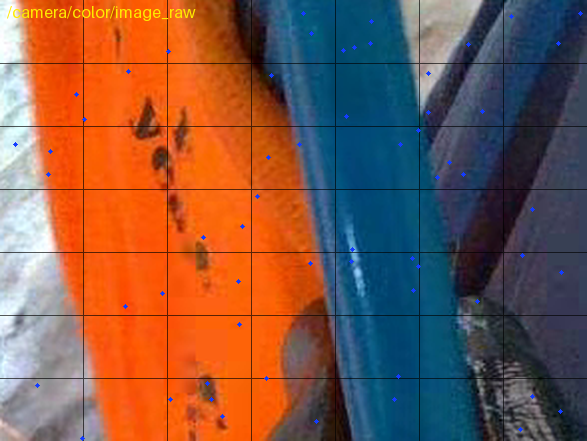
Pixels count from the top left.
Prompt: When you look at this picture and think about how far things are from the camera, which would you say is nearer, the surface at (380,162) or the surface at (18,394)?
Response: surface at (380,162)

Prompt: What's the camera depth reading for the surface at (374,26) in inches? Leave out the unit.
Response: 2.4

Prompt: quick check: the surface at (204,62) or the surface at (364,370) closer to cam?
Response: surface at (364,370)

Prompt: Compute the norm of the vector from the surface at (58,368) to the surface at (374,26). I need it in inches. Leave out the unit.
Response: 31.2

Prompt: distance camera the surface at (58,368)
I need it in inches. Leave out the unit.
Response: 31.5

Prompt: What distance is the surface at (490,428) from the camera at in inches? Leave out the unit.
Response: 2.6

